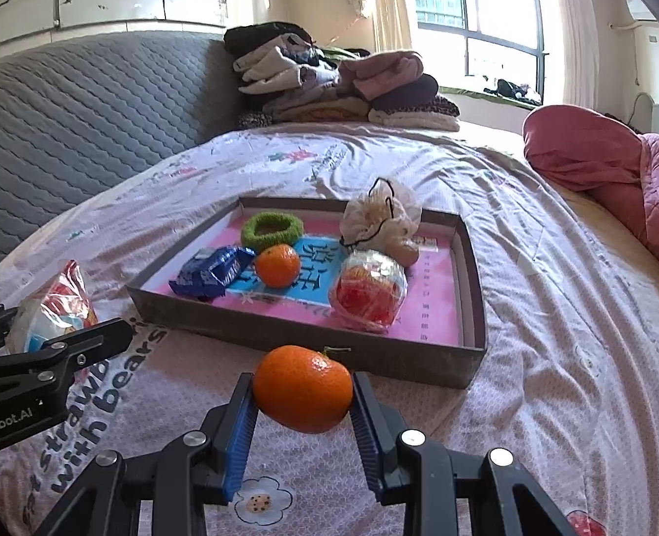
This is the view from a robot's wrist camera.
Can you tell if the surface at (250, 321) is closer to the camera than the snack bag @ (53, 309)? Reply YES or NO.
NO.
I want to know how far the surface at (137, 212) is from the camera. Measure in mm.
The surface at (137, 212) sits about 474 mm away.
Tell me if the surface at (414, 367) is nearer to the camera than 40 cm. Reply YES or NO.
YES.
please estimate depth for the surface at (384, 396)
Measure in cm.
About 18 cm.
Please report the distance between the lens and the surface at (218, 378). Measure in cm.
The surface at (218, 378) sits about 19 cm away.
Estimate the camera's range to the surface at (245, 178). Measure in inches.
It's about 22 in away.
